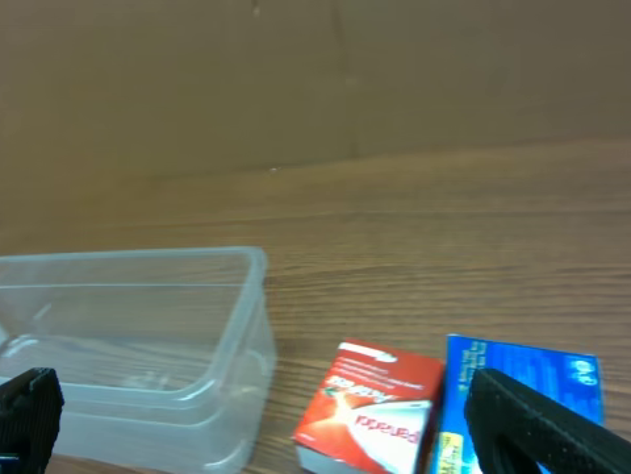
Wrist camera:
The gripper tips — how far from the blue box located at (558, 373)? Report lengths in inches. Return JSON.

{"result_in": 9.4}

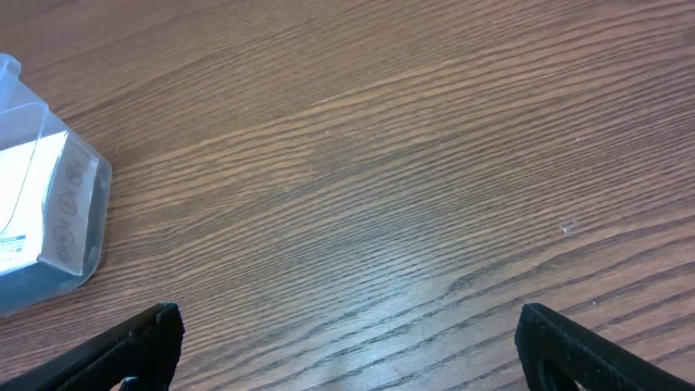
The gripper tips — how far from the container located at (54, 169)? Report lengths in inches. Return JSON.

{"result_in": 9.4}

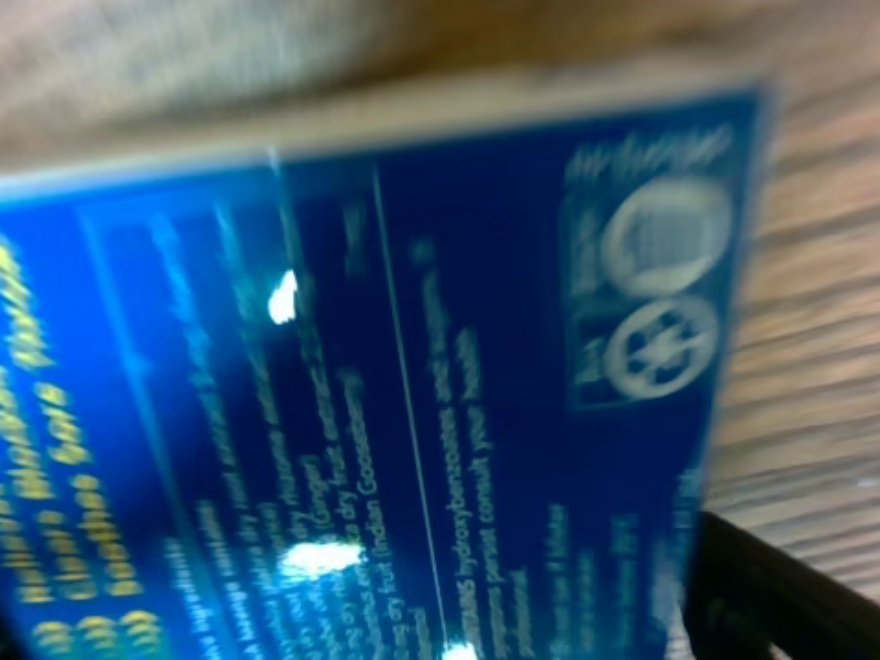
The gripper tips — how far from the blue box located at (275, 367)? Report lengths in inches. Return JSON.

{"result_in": 2.1}

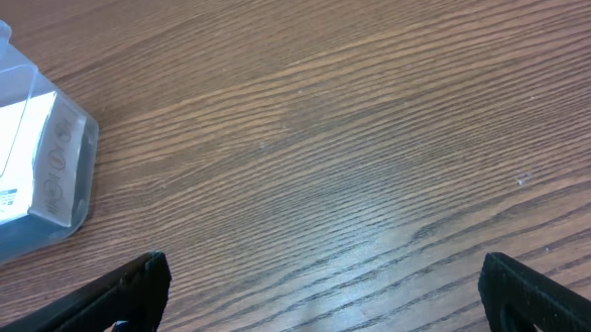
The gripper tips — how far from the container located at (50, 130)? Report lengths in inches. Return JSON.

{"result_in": 9.5}

